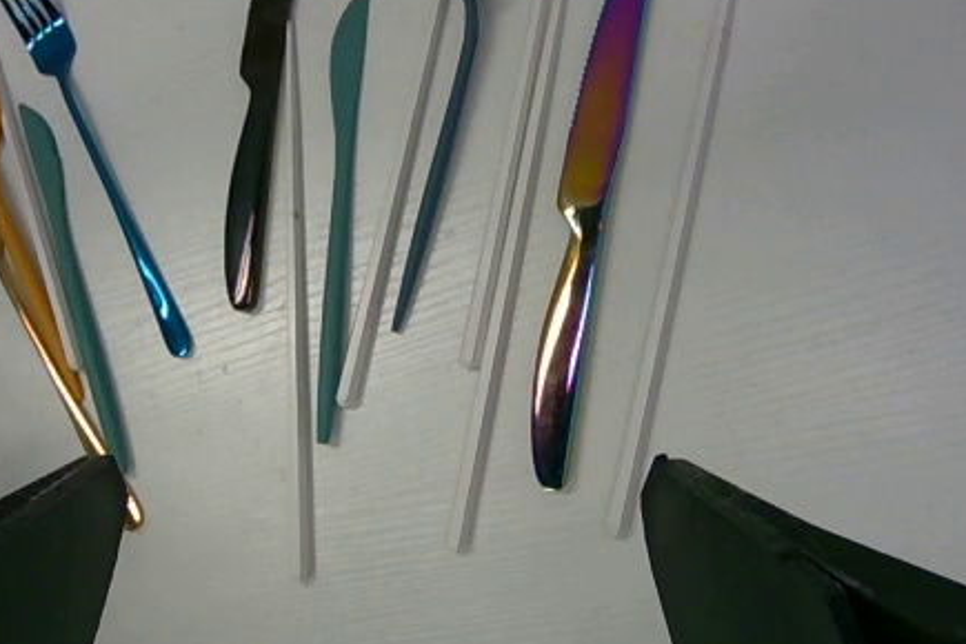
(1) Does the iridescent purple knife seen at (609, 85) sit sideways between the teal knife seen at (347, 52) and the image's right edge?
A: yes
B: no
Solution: A
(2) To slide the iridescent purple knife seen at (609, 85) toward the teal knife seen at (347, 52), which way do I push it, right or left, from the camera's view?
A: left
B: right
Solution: A
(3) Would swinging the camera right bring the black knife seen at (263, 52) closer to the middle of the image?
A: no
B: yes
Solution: A
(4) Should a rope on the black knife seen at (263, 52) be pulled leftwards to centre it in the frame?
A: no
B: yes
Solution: A
